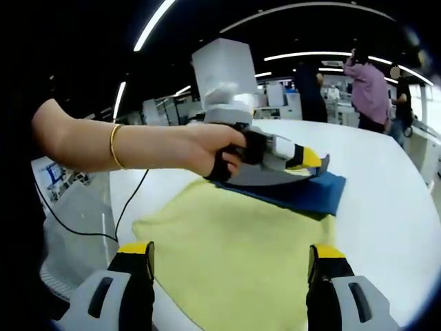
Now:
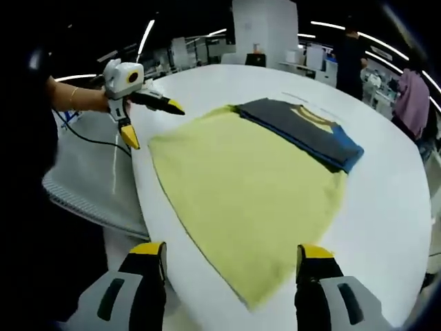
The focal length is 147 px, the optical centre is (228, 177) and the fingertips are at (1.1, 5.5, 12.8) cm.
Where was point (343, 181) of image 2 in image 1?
[332, 225]
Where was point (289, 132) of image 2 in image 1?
[267, 192]
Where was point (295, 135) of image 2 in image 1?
[273, 194]
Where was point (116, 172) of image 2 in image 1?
[107, 262]
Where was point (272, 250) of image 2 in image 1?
[276, 314]
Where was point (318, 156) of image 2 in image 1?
[300, 209]
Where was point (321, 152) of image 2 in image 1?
[303, 202]
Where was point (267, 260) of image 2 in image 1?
[274, 322]
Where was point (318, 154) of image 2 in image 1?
[301, 207]
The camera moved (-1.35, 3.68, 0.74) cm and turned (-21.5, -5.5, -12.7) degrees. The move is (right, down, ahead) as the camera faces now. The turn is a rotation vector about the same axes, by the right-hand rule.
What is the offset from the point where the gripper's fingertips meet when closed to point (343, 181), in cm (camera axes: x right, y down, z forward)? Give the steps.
Match in image 1: (332, 225)
Lens distortion: too large to triangulate
Estimated depth ~ 18.4 cm
Right of the camera ~ 18.6 cm
Down from the camera ~ 0.6 cm
From the fingertips = (right, down, depth) - fingertips = (18.6, 0.6, 18.4) - (1.1, 5.5, 12.8) = (17.5, -4.9, 5.6) cm
Between the fingers? no
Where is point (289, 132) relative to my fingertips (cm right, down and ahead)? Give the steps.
Match in image 1: (267, 192)
Lens distortion: too large to triangulate
Estimated depth ~ 27.9 cm
Right of the camera ~ 12.7 cm
Down from the camera ~ -9.6 cm
From the fingertips = (right, down, depth) - fingertips = (12.7, -9.6, 27.9) - (1.1, 5.5, 12.8) = (11.6, -15.1, 15.1) cm
Between the fingers? no
